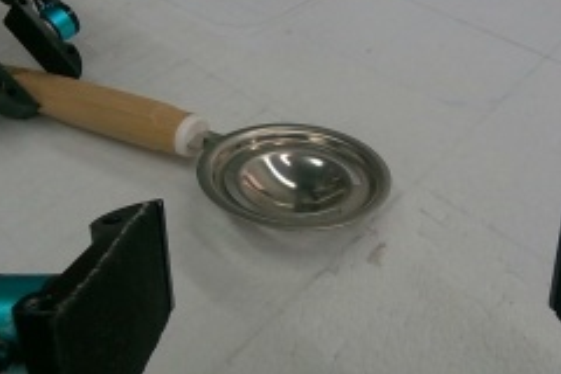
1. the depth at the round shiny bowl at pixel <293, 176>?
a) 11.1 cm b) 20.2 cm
b
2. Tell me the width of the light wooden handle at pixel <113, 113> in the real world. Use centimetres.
1.9 cm.
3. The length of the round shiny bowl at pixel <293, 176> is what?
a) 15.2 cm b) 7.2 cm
b
